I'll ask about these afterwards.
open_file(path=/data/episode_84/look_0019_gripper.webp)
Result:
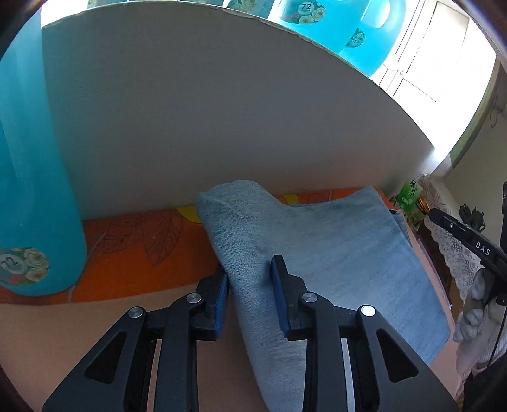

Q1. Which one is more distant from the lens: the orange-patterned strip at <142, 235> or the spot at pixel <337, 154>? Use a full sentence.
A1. Of the pair the orange-patterned strip at <142, 235> and the spot at pixel <337, 154>, the one farther out is the spot at pixel <337, 154>.

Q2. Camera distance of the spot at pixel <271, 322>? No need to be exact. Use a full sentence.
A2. From where the picture was taken, the spot at pixel <271, 322> is about 10 cm away.

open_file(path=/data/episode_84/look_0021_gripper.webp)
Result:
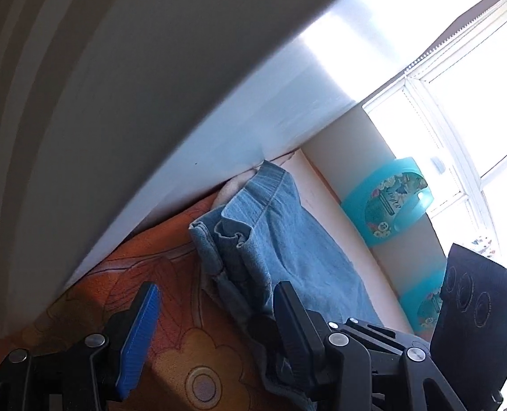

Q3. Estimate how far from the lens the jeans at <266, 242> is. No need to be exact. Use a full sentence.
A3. The jeans at <266, 242> sit 20 cm from the camera.

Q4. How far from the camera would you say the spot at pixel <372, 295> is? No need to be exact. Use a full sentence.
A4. The depth of the spot at pixel <372, 295> is 42 cm.

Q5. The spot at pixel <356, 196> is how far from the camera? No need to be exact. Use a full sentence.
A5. The spot at pixel <356, 196> appears at a camera distance of 61 cm.

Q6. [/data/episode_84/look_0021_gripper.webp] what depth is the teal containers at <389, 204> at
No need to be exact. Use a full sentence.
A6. As far as I can tell, the teal containers at <389, 204> are 57 cm from the camera.

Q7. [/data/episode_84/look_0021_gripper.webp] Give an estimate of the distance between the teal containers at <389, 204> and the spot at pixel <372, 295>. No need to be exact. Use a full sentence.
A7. The direct distance between the teal containers at <389, 204> and the spot at pixel <372, 295> works out to 24 cm.

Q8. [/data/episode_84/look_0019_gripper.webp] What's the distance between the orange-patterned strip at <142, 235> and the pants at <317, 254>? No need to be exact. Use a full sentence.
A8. The orange-patterned strip at <142, 235> and the pants at <317, 254> sit about 16 cm from each other.

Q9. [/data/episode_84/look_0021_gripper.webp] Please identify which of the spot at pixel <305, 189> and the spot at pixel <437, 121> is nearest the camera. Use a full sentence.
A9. Out of the spot at pixel <305, 189> and the spot at pixel <437, 121>, closest to the camera is the spot at pixel <305, 189>.

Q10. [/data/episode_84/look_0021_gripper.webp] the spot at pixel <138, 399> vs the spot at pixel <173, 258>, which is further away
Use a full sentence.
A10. Of the spot at pixel <138, 399> and the spot at pixel <173, 258>, the camera is farther from the spot at pixel <173, 258>.

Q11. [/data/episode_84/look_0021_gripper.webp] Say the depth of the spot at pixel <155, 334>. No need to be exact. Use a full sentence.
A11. The camera sees the spot at pixel <155, 334> at a depth of 11 cm.

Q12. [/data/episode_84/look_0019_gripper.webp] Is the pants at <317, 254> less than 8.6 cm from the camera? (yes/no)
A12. no

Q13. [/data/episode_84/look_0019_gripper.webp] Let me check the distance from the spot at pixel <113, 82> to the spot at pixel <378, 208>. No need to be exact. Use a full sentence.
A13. The spot at pixel <113, 82> and the spot at pixel <378, 208> are 30 cm apart.

